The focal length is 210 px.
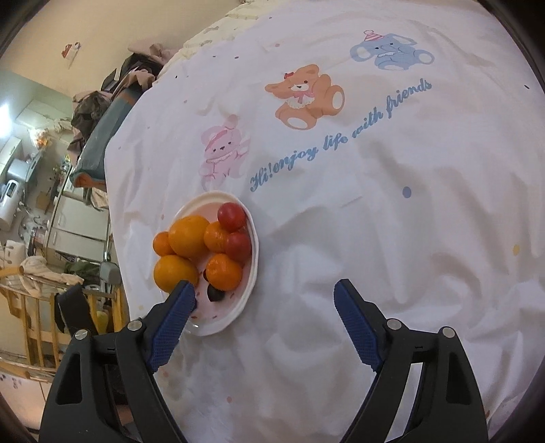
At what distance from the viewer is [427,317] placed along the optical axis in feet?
0.404

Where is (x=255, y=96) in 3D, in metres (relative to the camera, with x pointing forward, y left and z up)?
(0.304, 0.015, 0.218)

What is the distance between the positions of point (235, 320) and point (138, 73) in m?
0.998

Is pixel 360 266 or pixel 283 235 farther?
pixel 283 235

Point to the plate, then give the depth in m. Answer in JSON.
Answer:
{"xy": [251, 273], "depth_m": 0.221}

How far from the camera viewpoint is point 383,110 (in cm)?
18.0

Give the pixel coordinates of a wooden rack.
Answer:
(31, 300)

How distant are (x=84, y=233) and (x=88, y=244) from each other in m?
0.153

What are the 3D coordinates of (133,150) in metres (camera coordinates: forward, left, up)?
(0.467, 0.360, 0.210)

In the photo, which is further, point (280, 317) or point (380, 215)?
point (280, 317)

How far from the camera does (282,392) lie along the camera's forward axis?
0.167 meters

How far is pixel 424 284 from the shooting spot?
0.432 ft

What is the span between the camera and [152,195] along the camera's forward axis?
405 millimetres

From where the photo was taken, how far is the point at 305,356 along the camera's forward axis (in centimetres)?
17.1

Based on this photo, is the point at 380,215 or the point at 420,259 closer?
the point at 420,259

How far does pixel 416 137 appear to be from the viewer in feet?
0.496

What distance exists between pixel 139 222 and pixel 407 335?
0.478 m

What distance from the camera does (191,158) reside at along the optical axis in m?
0.366

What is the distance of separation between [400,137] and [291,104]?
0.531ft
